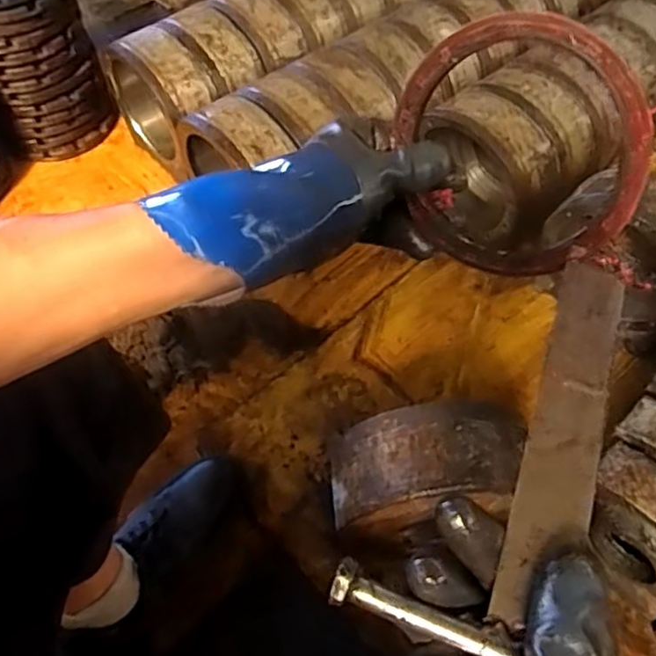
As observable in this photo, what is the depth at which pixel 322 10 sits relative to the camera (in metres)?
1.11

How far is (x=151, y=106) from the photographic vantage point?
1.13m

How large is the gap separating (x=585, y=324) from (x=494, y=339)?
2.153 feet

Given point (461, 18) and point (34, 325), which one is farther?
point (461, 18)

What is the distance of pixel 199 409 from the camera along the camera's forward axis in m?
0.96

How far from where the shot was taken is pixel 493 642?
261 mm

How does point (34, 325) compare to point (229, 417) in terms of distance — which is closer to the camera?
point (34, 325)

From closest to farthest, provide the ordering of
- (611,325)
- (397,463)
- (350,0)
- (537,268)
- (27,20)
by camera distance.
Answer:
(611,325) < (537,268) < (397,463) < (27,20) < (350,0)

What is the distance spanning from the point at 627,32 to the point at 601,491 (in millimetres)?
756

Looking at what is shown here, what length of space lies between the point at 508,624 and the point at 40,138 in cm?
118.0

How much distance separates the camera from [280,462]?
90.3 centimetres

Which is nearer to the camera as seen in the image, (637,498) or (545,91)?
(637,498)

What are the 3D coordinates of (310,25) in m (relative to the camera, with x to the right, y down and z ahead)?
(-0.028, -0.530, 1.111)

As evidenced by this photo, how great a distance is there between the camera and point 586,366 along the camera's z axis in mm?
339

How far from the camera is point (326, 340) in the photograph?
3.323ft

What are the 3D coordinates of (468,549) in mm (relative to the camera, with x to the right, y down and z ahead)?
(60, 94, 277)

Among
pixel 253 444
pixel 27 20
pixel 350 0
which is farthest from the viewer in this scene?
pixel 350 0

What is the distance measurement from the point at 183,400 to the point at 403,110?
656 millimetres

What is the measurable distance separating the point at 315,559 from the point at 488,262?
53.5 centimetres

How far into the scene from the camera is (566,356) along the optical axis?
34.2 centimetres

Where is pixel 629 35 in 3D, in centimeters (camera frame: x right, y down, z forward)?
(49.1, -47.7, 100.5)

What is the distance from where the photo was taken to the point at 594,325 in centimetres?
35.3

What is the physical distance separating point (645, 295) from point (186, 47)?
82.2cm
